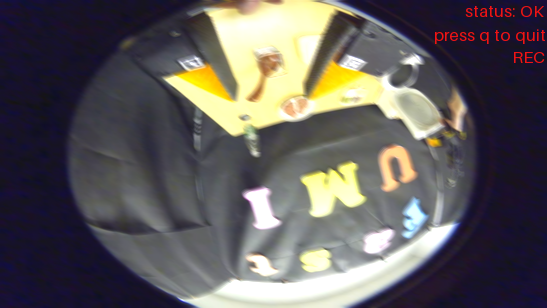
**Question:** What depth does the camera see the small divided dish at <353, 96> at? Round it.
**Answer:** Maybe 62cm.

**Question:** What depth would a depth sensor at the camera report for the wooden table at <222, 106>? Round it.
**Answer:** About 56cm from the camera.

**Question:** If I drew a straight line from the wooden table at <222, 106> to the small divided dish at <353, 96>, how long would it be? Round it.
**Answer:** That's roughly 70cm.

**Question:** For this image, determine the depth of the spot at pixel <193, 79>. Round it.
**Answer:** It's roughly 8cm from the lens.

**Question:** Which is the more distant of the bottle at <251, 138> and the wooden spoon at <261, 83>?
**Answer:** The bottle sits farther back.

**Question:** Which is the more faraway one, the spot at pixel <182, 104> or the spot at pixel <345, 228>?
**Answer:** The spot at pixel <182, 104>, I'd say.

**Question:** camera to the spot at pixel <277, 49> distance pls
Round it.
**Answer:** It's 28cm away.

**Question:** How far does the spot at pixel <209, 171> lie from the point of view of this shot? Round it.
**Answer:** That's 94cm.

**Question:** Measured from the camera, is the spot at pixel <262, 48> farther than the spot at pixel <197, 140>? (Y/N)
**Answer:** N

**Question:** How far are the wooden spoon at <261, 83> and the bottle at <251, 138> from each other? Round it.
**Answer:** About 36cm, straight-line.

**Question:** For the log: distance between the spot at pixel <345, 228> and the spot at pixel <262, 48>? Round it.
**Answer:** Approximately 112cm.

